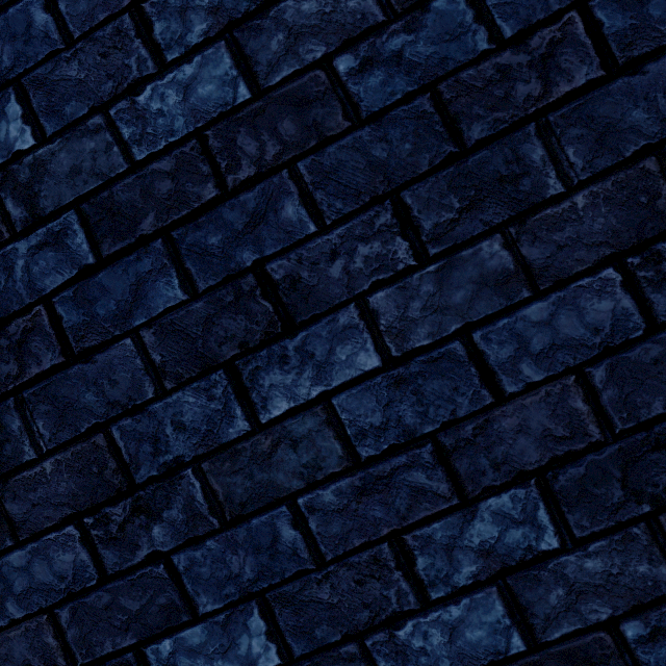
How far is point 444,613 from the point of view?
0.81 meters

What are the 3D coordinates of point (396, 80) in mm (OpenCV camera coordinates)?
(155, -609, 804)

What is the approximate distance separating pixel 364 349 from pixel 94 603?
3.26 feet

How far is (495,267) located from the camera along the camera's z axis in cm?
79

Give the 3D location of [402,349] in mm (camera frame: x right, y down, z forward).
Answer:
(168, 39, 810)

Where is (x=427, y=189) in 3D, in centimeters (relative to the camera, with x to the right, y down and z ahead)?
(23, -34, 80)

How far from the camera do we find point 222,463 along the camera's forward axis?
2.80 feet

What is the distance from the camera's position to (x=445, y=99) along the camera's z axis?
79cm

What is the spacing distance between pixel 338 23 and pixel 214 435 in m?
1.07

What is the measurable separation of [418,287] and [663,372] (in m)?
0.58

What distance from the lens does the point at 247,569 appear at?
85 cm

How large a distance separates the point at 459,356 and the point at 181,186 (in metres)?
0.82

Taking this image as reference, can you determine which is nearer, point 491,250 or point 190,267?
point 491,250

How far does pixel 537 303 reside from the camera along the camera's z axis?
78 centimetres

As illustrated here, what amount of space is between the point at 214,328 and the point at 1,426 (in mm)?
662

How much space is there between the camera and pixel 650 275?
2.49 ft

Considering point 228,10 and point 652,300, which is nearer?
point 652,300

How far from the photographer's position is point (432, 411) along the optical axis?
2.64 ft

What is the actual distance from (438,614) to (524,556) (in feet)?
0.83

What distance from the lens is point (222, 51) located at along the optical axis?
2.77ft

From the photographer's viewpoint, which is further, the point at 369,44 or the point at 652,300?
the point at 369,44
